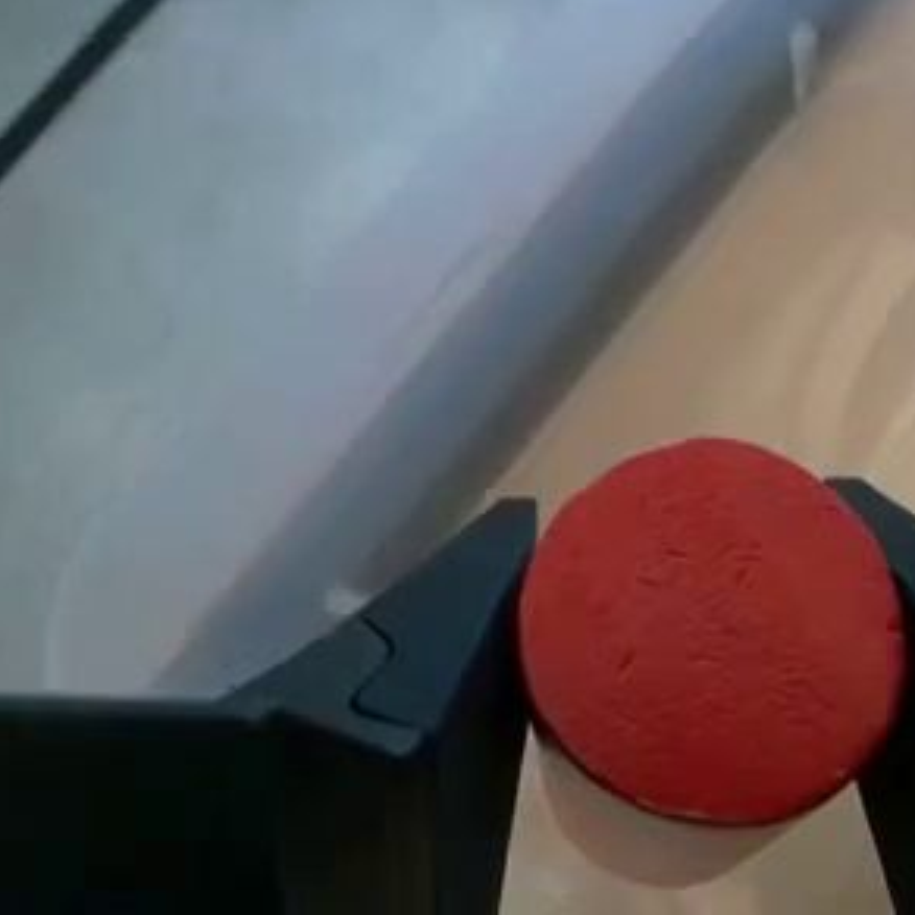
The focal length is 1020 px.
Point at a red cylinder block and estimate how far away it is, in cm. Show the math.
Location: (709, 625)
Opposite edges: (711, 440), (711, 825)
Size in the image = 825 − 440 = 385 px
Real size ≈ 2.9 cm
Depth = focal length × real size / size in the image = 1020 × 2.9 / 385 = 7.7 cm
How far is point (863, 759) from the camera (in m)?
0.073
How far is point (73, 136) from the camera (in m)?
1.483
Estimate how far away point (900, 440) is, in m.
0.194
